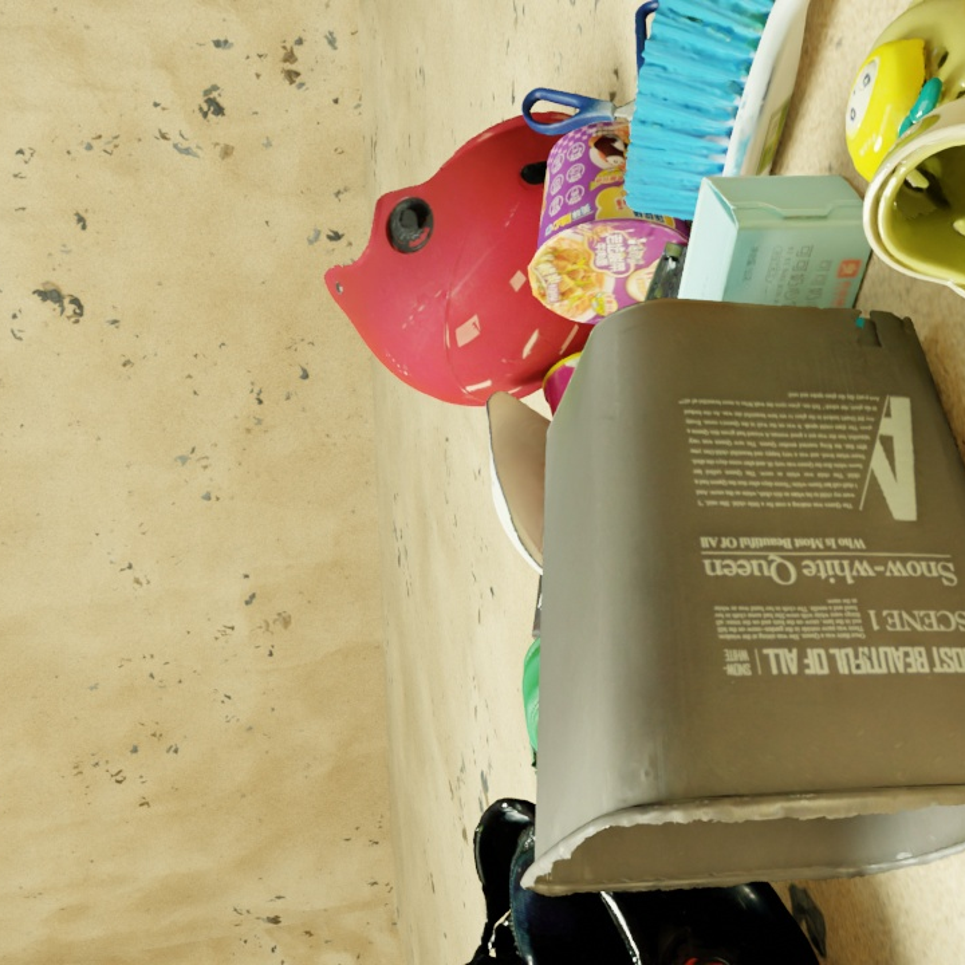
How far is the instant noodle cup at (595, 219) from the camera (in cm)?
81.2
